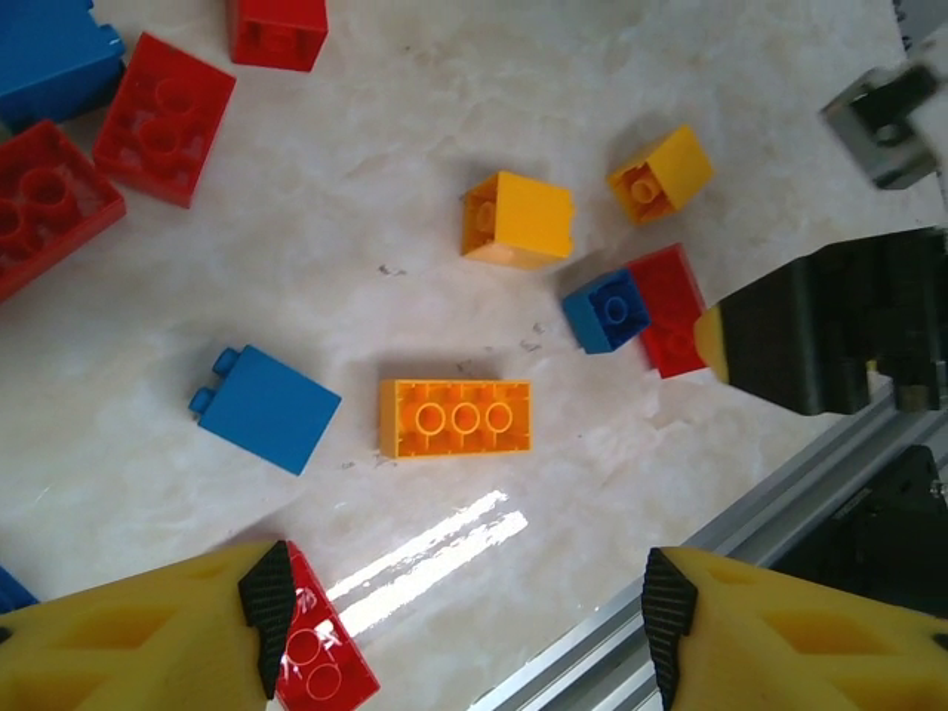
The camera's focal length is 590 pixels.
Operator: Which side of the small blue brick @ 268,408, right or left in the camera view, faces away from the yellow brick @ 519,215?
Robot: left
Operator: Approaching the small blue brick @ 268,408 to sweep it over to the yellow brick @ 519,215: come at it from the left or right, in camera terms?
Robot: left
